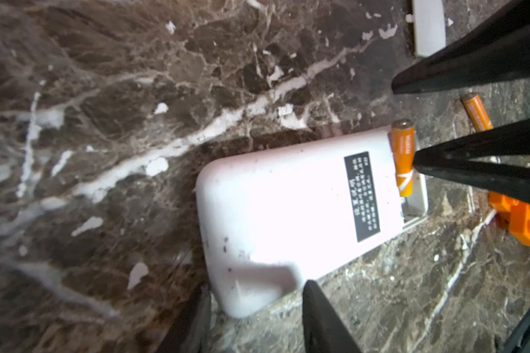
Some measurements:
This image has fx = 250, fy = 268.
The horizontal and vertical correction to target the small white plastic cover at column 428, row 10 is 13 centimeters right and 9 centimeters up.
In the pointing direction, the distance still to close between the jaws and the small white plastic cover at column 428, row 10 is 14 centimeters.
